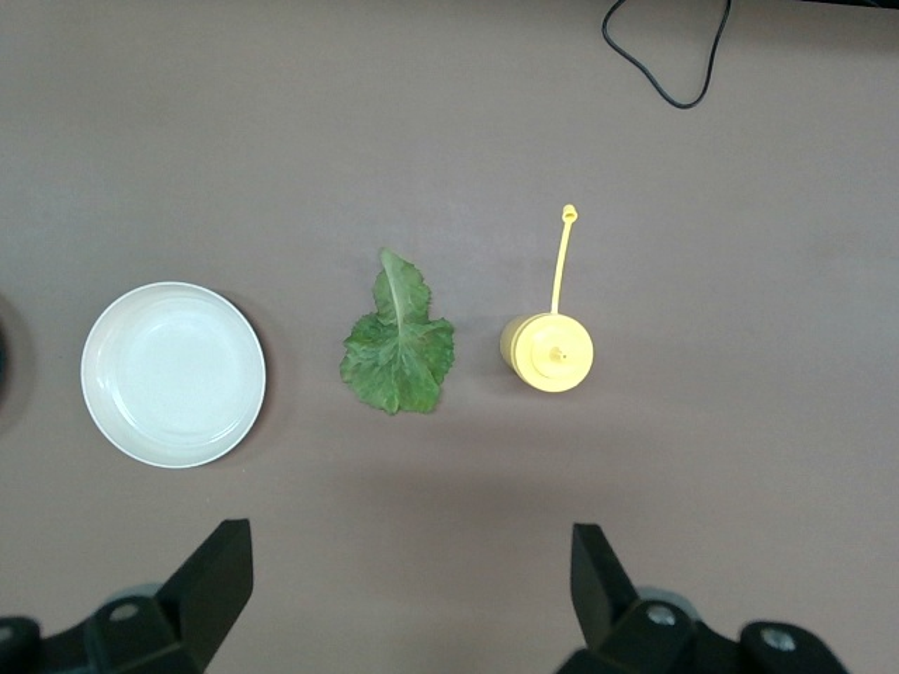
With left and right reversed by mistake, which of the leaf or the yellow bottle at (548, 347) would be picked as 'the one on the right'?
the leaf
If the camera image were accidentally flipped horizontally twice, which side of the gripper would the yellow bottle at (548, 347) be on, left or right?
right
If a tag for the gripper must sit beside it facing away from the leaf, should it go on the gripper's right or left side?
right
